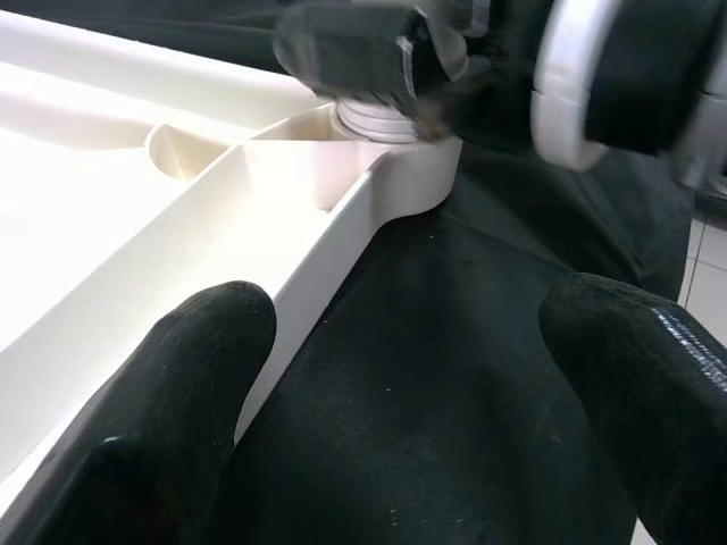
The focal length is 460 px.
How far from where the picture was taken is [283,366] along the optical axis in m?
0.150

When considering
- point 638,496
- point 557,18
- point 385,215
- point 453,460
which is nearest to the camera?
point 638,496

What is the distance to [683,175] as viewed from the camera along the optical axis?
4.42 inches

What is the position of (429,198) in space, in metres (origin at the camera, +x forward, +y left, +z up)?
(0.198, -0.026, 0.032)

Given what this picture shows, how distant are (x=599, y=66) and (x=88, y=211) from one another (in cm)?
18.8

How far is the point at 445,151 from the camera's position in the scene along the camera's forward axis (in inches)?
7.20

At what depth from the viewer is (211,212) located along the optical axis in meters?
0.173

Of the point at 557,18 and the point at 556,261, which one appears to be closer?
the point at 557,18

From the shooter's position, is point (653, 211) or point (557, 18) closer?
point (557, 18)

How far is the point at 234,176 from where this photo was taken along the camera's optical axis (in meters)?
0.182

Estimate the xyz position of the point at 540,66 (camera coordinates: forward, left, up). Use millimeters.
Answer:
(111, -41, 50)

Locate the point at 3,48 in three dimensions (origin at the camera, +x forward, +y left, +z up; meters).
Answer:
(0.241, 0.192, 0.117)

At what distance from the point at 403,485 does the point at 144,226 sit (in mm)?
110

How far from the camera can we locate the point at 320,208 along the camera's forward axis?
0.626ft

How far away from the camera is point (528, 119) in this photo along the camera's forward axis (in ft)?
0.405

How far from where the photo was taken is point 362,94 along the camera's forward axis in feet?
0.463

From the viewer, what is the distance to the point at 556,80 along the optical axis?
0.110 metres

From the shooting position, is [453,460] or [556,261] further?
[556,261]

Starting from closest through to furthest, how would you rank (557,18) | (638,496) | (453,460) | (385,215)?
(638,496) < (557,18) < (453,460) < (385,215)

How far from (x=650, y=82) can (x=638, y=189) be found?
144 millimetres

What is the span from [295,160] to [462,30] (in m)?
0.082

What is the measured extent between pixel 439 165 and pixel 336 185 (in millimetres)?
42

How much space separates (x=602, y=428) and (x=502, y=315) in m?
0.100
